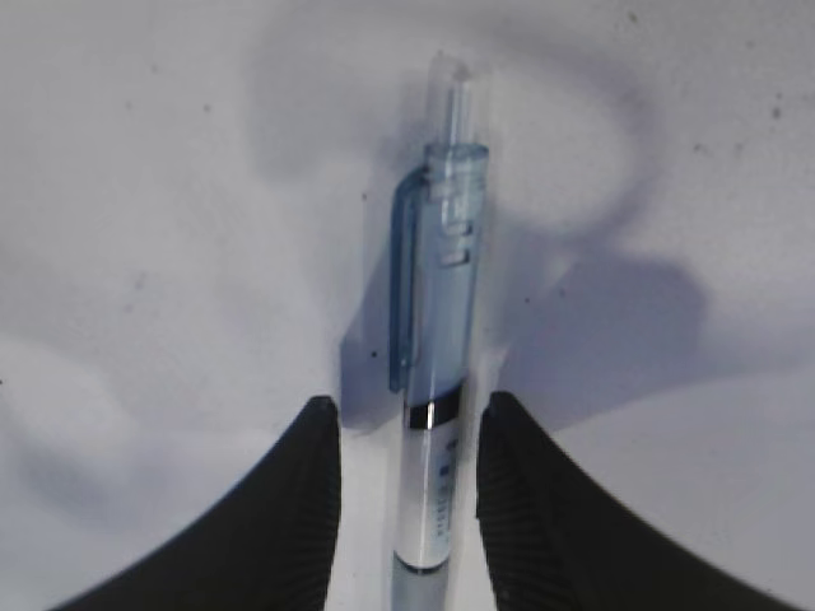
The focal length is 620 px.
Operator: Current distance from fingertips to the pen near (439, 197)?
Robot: 4.4 cm
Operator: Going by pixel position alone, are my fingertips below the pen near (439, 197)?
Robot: yes
